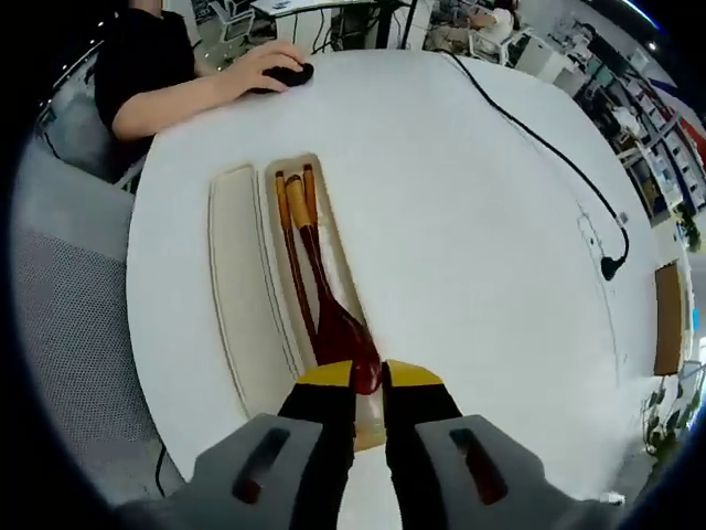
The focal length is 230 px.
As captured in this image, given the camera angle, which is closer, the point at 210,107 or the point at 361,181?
the point at 361,181

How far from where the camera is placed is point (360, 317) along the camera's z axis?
0.164 meters

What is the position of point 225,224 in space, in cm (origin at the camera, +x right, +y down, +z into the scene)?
(-12.8, -3.0, 18.5)

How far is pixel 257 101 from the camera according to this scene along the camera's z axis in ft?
0.808

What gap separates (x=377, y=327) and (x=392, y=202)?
0.108 m

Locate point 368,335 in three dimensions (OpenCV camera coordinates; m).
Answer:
(0.003, 0.054, 0.157)

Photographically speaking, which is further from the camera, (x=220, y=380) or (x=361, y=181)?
(x=361, y=181)

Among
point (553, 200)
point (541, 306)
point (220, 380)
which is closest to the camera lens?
point (220, 380)

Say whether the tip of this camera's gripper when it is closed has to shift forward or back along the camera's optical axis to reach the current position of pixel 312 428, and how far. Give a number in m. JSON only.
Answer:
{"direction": "back", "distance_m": 0.072}

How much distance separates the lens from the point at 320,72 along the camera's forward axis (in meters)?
0.276

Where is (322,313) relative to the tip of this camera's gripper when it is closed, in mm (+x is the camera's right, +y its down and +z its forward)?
(-41, -17, 29)

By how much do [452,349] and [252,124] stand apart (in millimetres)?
323

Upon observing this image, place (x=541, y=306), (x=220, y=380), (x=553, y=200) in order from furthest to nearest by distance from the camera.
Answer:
(x=553, y=200) → (x=541, y=306) → (x=220, y=380)

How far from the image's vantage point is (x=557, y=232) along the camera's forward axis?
8.35 inches

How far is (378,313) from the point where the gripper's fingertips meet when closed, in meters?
0.046

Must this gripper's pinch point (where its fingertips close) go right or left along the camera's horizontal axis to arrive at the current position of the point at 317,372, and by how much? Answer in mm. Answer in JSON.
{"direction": "left", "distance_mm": 32}

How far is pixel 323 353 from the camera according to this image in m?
0.147

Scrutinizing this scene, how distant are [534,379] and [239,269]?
288 mm

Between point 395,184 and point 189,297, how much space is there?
0.711 feet

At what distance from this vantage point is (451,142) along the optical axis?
0.774 feet

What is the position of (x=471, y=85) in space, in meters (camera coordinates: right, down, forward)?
(0.191, -0.309, 0.300)

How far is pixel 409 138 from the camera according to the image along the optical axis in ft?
0.761

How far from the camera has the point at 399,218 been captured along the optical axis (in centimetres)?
19.8

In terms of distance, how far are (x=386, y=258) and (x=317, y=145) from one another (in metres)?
0.140

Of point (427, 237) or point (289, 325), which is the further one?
point (427, 237)

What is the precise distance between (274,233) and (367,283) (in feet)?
0.289

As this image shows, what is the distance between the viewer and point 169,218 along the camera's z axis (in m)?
0.184
